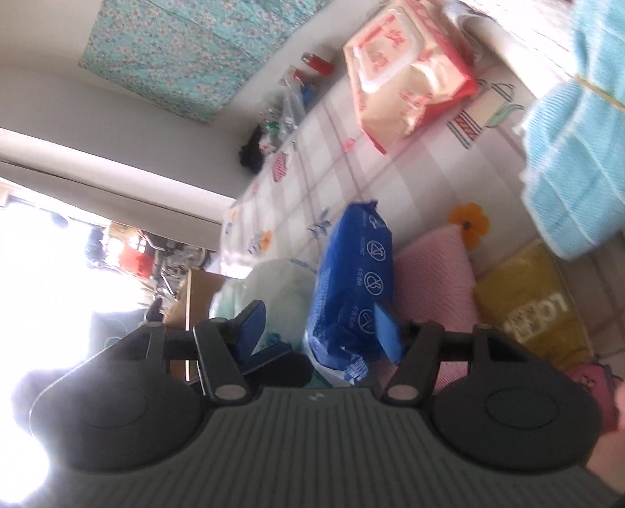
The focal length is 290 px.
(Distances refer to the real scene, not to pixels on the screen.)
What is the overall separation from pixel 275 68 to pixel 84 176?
1.520m

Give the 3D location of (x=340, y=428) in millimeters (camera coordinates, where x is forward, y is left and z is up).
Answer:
(48, -4, -35)

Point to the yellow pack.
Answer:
(535, 308)

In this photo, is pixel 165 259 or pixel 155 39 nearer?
pixel 155 39

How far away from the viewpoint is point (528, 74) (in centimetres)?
15.1

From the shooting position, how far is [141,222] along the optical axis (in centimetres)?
179.8

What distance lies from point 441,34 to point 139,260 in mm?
2872

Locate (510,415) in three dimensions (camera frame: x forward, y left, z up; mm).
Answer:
(45, -41, -37)

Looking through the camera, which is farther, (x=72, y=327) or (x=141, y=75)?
(x=72, y=327)

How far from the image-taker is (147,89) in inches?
66.11

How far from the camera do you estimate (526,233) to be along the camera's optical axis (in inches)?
5.99

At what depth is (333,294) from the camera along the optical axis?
16.7 centimetres

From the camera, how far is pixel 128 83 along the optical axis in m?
1.582

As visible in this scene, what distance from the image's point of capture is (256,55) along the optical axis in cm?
165.7

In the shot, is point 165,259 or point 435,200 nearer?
point 435,200

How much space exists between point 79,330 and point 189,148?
2400mm

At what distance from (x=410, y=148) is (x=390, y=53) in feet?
0.299

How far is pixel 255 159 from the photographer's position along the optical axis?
2.077m
